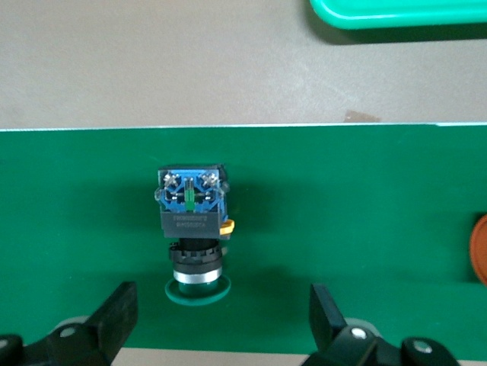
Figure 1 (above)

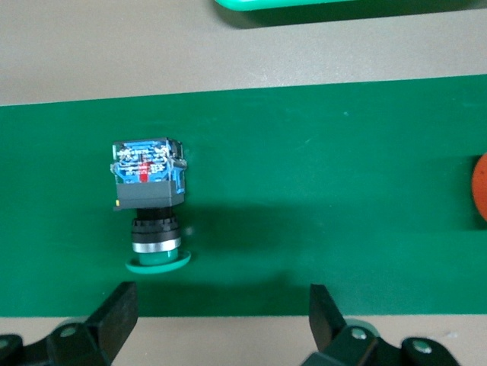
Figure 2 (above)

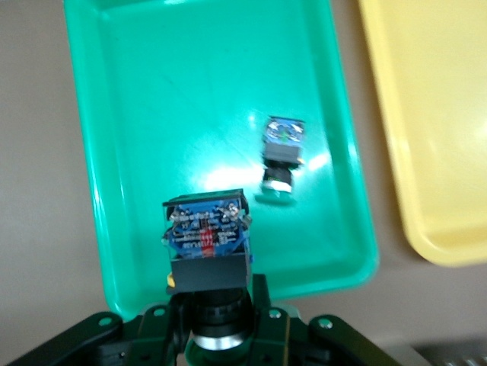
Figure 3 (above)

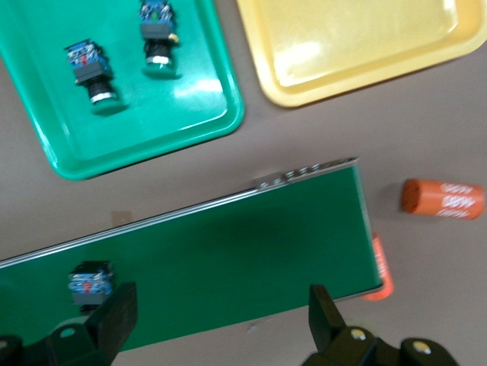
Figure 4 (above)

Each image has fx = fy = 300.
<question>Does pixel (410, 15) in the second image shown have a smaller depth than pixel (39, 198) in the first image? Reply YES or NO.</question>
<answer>NO.</answer>
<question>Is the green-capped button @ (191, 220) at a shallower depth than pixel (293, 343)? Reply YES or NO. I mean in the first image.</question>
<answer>YES.</answer>
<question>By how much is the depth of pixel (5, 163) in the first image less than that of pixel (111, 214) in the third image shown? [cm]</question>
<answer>9.1 cm.</answer>
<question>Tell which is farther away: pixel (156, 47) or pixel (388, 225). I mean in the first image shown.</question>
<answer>Pixel (156, 47).</answer>
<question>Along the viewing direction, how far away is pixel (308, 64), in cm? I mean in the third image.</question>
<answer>29.7 cm.</answer>
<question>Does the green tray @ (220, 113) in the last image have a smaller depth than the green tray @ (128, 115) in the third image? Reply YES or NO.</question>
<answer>NO.</answer>
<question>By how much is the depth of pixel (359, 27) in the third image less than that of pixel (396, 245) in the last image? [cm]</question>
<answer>10.8 cm.</answer>
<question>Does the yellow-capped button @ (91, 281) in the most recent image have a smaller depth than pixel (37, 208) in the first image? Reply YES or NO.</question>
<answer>NO.</answer>
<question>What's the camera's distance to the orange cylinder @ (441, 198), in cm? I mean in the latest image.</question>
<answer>34.7 cm.</answer>
